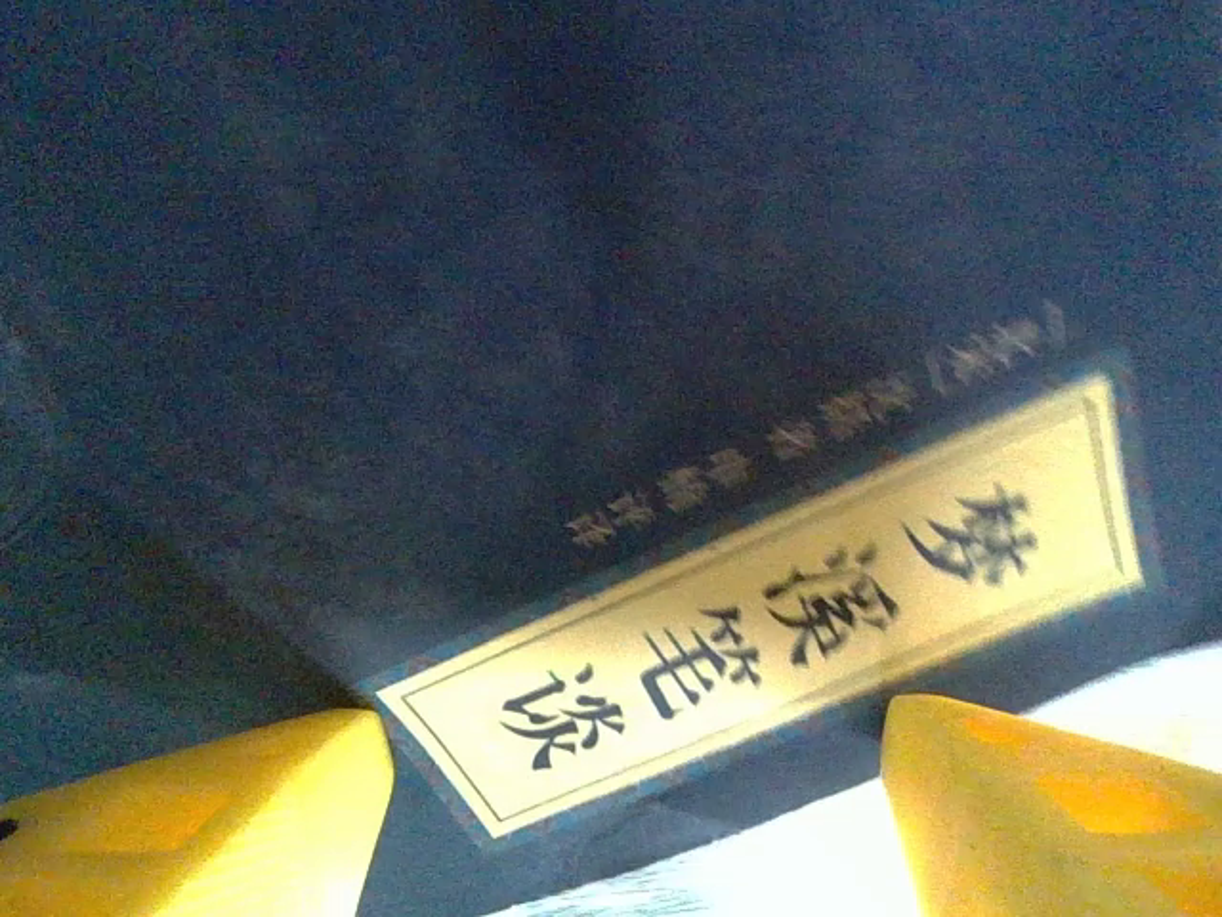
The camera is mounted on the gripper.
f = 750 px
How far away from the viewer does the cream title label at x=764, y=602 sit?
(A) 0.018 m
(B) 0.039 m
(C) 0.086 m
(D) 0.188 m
C
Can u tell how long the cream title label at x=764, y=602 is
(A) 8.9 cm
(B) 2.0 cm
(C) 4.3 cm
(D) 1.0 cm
A
